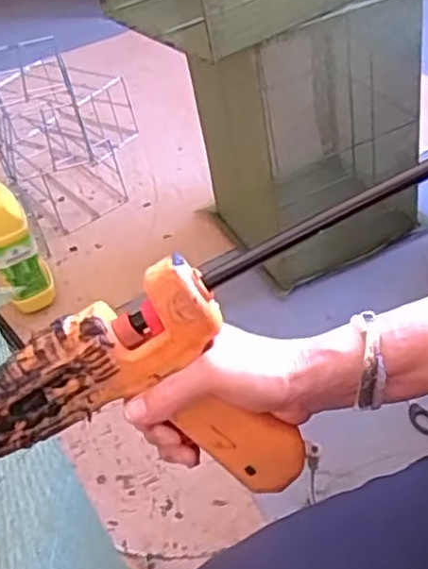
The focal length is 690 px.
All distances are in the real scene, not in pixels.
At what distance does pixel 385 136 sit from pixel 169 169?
1.694ft

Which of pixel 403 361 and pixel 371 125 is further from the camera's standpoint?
pixel 371 125

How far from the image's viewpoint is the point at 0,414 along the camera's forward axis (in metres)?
0.41

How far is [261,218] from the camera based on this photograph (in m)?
1.26

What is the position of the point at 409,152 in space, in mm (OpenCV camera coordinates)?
(304, -206, 1044)

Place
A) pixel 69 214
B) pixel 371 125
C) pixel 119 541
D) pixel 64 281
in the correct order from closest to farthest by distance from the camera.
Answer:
1. pixel 119 541
2. pixel 371 125
3. pixel 64 281
4. pixel 69 214

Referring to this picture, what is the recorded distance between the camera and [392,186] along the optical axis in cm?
38.6

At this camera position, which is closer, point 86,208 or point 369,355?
point 369,355

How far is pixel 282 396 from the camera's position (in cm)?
40.8

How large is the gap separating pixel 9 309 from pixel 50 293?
66mm

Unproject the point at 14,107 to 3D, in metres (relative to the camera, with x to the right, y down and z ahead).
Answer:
(-0.410, -0.372, 1.481)

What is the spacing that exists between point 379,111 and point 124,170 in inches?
22.37

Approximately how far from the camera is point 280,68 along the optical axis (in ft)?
3.75

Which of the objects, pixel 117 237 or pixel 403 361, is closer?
pixel 403 361

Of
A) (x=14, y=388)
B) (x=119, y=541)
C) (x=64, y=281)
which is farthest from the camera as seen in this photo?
(x=64, y=281)

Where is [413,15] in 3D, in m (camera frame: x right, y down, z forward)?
(0.285, -0.386, 0.951)

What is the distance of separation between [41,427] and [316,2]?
0.65 meters

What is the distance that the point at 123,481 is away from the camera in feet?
2.92

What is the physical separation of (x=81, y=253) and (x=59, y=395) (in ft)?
2.87

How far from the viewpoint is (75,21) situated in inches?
83.73

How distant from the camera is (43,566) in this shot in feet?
1.89

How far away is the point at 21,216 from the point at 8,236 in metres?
0.04

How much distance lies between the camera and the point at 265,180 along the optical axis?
3.996ft
